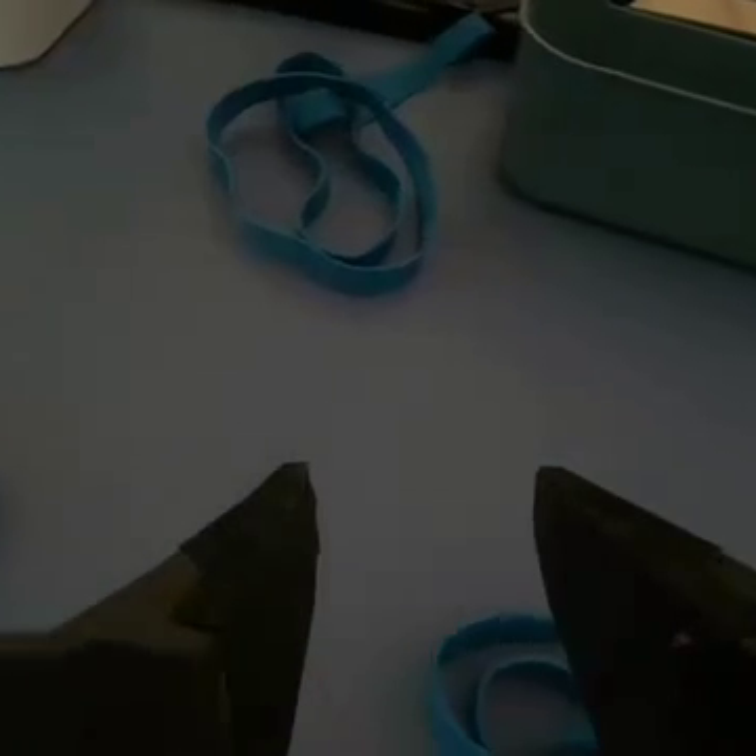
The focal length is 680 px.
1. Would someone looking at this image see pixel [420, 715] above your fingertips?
no
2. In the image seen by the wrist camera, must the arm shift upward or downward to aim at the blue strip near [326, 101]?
up
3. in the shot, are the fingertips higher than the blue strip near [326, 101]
no
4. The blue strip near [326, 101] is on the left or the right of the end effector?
left
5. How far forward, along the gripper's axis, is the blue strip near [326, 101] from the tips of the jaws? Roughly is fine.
25 cm
